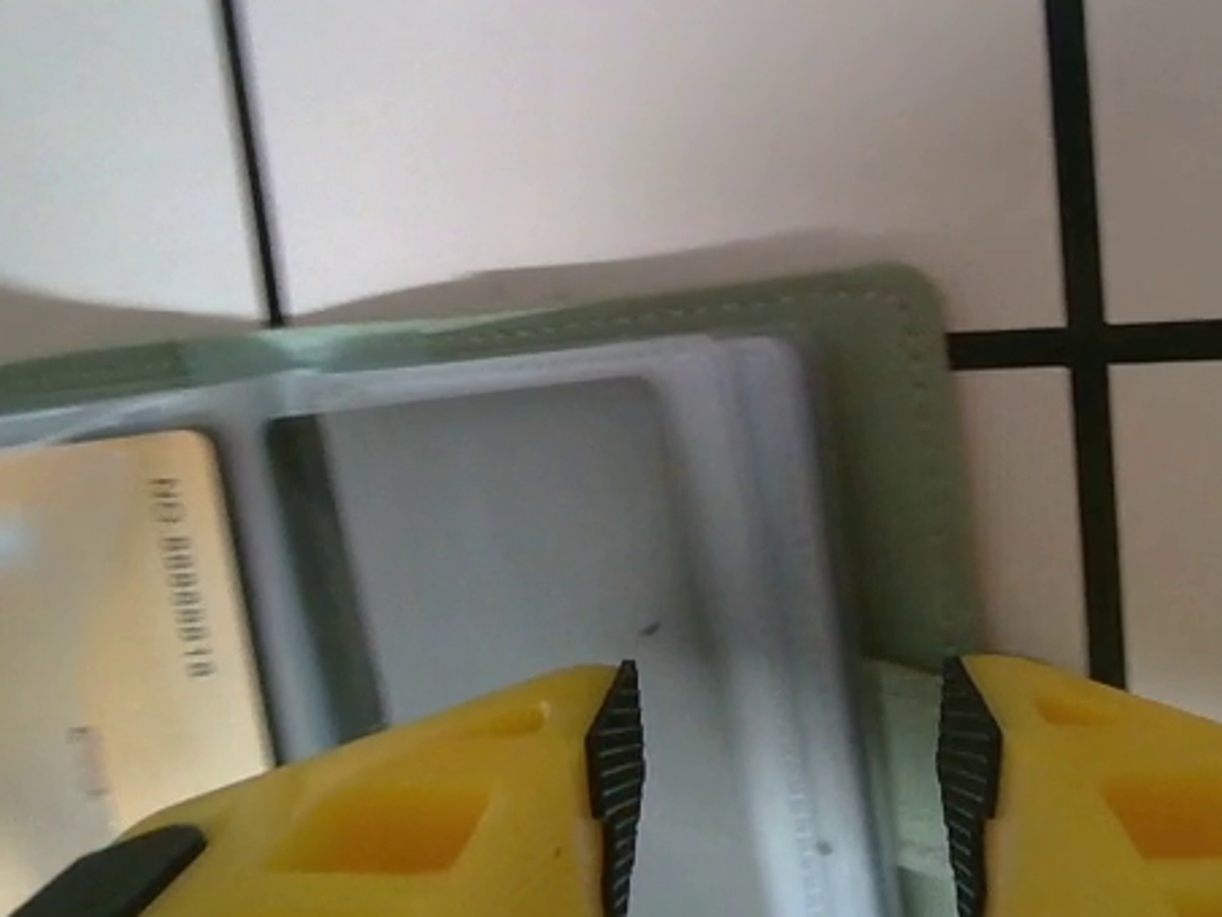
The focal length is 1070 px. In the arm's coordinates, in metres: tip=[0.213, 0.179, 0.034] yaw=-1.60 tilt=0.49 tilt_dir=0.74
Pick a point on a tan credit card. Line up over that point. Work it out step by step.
Tan credit card: at (79, 669)
Spot straight below the gripper: (857, 627)
Error right in the image ≈ -0.094 m
Error up in the image ≈ -0.011 m
Image right, in the arm's axes = (cos(yaw), sin(yaw)) = (cos(-1.60), sin(-1.60)) = (-0.029, -1.000)
Image up, in the arm's axes = (-sin(yaw), cos(yaw)) = (1.000, -0.029)
Move = error right · image right + error up · image up = -0.094 · (-0.029, -1.000) + (-0.011) · (1.000, -0.029) = (-0.008, 0.094) m
New position = tip + move = (0.213, 0.179) + (-0.008, 0.094) = (0.205, 0.273) m
Distance to move = √((-0.008)² + 0.094²) = 0.094 m
Lined up before the move (within 0.02 m)? 0.094 ≥ 0.02, so no
